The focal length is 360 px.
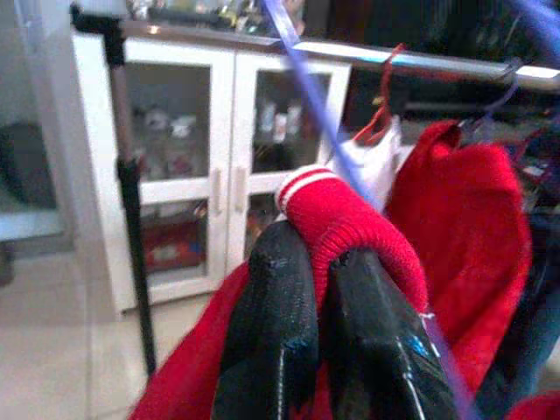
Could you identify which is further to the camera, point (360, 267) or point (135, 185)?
point (135, 185)

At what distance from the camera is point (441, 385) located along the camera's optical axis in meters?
0.057

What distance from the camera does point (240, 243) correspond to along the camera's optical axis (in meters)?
1.159

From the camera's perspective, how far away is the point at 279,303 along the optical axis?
6.2 centimetres

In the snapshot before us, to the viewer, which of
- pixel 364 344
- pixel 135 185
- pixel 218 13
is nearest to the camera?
pixel 364 344

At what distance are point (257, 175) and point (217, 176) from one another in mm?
132

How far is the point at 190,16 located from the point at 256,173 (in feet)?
1.527

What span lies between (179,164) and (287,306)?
106.3 cm

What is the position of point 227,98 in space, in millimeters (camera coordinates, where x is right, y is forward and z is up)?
(-148, 937, 296)

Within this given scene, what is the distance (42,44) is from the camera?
1022mm

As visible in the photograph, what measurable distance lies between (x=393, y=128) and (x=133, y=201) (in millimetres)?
364

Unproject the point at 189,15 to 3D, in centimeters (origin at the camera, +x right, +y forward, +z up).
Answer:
(-22.8, 84.9, 46.9)

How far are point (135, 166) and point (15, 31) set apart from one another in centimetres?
89.3

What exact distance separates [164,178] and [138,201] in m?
0.574

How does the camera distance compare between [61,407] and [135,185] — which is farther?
[61,407]

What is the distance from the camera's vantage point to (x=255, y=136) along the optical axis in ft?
3.565

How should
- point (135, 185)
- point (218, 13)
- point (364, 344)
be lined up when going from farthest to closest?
point (218, 13) > point (135, 185) > point (364, 344)

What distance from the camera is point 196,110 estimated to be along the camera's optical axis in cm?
98.4

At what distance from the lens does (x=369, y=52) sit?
40.1cm

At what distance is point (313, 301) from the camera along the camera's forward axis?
0.209ft

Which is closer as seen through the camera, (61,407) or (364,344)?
(364,344)

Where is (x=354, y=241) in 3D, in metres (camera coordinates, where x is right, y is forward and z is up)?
(0.014, 0.073, -0.006)

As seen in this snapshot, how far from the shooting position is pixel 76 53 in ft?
2.472
